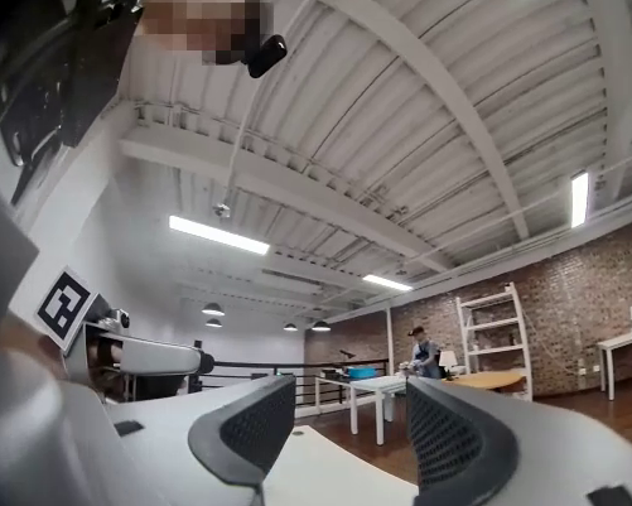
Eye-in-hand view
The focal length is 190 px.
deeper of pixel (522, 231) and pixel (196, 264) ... pixel (196, 264)
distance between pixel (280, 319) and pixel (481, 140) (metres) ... 6.98
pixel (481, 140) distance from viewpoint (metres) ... 1.20
